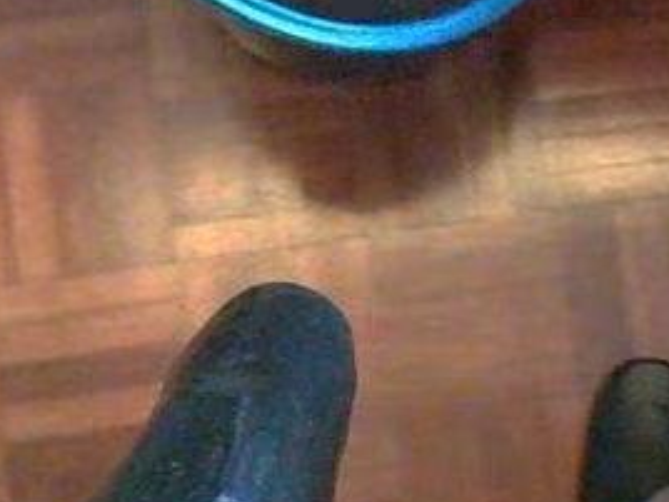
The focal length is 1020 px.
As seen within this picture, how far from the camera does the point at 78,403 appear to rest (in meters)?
0.670

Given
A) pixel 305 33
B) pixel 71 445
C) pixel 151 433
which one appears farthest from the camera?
pixel 71 445

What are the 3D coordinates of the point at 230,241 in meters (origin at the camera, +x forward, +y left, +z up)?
(0.670, 0.065, 0.006)

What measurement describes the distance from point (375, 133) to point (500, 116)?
0.273 feet

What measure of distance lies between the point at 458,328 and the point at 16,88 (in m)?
0.327

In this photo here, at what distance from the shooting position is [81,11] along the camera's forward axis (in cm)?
69.7

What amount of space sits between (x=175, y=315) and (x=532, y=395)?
237mm

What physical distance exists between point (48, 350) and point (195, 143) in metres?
0.163

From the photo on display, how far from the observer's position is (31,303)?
0.680 m

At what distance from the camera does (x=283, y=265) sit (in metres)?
0.665

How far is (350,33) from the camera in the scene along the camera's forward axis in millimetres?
463

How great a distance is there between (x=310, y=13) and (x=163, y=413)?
411mm

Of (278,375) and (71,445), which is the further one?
(71,445)

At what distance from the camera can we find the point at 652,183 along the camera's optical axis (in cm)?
64.8

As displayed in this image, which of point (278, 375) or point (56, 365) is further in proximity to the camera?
point (56, 365)

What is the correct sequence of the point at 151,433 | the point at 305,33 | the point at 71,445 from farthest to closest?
the point at 71,445 > the point at 305,33 > the point at 151,433

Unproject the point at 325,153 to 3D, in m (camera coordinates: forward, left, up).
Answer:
(0.670, 0.004, 0.064)

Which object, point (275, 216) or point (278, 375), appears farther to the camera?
point (275, 216)

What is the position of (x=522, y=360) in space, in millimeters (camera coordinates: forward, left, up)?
(644, -123, -72)

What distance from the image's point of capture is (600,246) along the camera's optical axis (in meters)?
0.647

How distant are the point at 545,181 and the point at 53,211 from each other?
32.0 centimetres

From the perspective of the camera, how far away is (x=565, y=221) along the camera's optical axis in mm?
651

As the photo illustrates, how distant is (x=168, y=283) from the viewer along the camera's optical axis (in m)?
0.672
